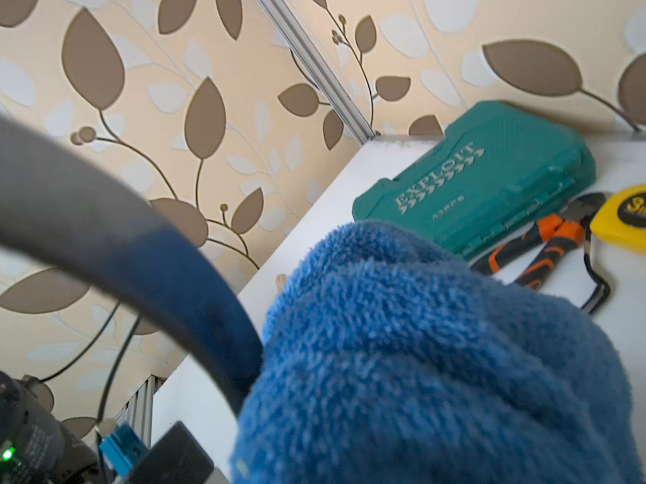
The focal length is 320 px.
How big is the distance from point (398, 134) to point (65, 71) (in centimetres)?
65.1

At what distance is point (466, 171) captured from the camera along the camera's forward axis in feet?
1.264

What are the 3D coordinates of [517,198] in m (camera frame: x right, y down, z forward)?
(0.191, -0.041, 0.329)

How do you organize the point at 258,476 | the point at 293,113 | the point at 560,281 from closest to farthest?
the point at 258,476
the point at 560,281
the point at 293,113

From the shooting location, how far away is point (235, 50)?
65.1cm

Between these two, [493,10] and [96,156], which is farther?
[96,156]

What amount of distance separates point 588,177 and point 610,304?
0.119 m

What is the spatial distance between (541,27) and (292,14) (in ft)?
1.564

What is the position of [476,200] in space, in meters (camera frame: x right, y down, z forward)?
(0.160, -0.042, 0.349)

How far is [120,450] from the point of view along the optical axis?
0.441ft

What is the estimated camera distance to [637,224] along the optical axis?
0.882 ft

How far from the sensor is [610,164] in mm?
339

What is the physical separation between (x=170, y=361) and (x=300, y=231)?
1.432 feet

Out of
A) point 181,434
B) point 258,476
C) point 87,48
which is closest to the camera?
point 258,476

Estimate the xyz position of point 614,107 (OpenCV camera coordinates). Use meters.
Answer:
(0.311, -0.136, 0.357)

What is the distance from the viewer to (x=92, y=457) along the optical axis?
210 mm

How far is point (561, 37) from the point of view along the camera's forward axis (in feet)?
1.109

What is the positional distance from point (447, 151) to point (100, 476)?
454 millimetres

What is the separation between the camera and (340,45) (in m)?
0.612

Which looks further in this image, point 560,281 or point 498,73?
point 498,73

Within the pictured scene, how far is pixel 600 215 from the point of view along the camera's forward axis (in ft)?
0.954

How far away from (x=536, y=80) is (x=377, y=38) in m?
0.252

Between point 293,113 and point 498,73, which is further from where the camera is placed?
point 293,113
